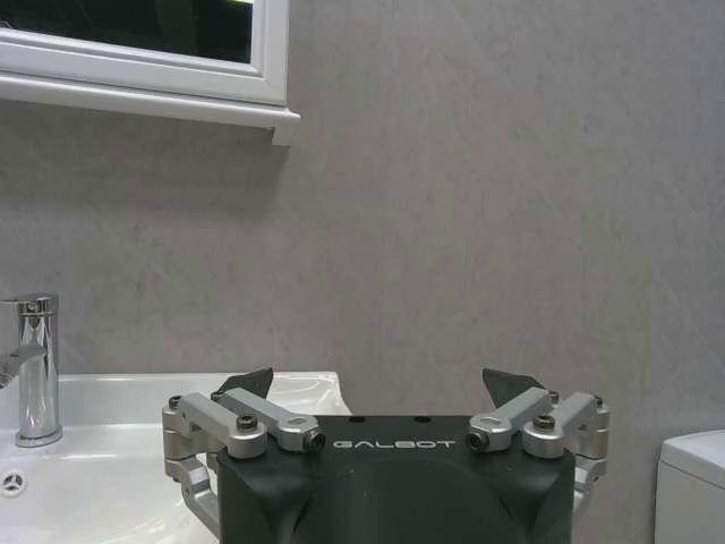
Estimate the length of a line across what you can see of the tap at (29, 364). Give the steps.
Real size ≈ 19.6 cm
Edge pixels: (28, 295), (32, 447)
Apparent size = √((32 - 28)² + (447 - 295)²) = 152 px
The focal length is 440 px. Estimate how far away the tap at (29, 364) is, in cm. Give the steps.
Depth = focal length × real size / apparent size = 440 × 19.6 / 152 = 56.7 cm
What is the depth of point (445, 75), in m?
0.784
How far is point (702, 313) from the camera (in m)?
0.935
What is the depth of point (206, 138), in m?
0.685
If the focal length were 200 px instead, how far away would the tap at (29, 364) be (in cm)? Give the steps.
Depth = focal length × real size / apparent size = 200 × 19.6 / 152 = 25.8 cm
